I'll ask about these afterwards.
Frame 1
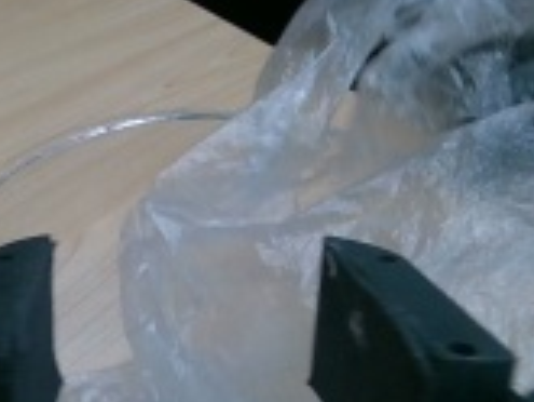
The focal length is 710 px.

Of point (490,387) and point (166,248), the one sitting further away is point (166,248).
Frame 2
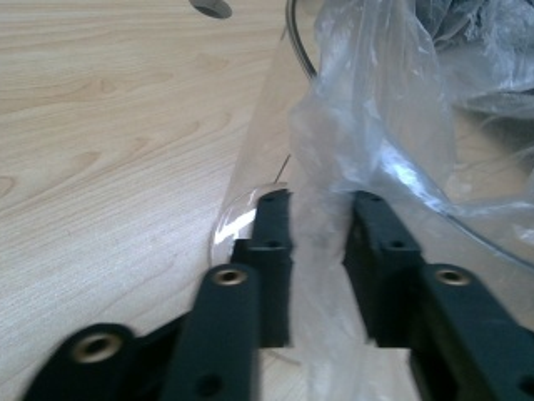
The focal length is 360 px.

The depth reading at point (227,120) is 31.6 cm.
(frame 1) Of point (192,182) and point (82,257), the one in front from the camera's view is point (192,182).
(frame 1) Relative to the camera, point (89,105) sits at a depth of 45.6 cm.
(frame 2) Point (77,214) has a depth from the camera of 22.2 cm.
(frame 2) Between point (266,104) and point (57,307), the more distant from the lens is point (266,104).
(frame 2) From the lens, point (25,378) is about 17.1 cm away.
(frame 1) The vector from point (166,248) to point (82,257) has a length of 23.6 cm.
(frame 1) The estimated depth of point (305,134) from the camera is 15.8 cm.
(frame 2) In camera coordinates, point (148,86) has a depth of 30.5 cm.
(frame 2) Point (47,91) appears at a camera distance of 26.5 cm.
